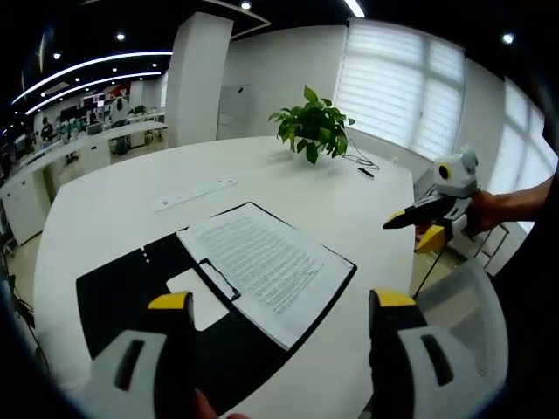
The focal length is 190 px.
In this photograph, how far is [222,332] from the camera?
199 mm

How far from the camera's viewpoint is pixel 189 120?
230.3cm

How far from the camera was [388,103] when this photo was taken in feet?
5.732

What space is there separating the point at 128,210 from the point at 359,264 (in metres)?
0.588

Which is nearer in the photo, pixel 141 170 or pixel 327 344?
pixel 327 344

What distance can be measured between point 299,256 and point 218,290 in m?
0.161

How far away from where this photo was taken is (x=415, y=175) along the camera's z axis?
1.868 metres

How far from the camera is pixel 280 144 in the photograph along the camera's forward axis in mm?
1226

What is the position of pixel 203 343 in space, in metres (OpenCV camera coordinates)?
(-0.102, 0.176, 0.178)

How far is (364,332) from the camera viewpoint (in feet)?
0.725

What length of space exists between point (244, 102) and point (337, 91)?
1658mm

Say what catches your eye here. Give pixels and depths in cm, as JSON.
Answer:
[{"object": "pages", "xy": [263, 263], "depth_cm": 31.5}]

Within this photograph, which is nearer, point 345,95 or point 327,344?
point 327,344

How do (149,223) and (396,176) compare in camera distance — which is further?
(396,176)

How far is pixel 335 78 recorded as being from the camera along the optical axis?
1.984 meters

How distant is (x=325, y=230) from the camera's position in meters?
0.445

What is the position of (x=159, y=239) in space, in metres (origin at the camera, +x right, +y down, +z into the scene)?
(-0.253, 0.063, 0.319)

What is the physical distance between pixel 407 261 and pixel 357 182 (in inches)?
19.47
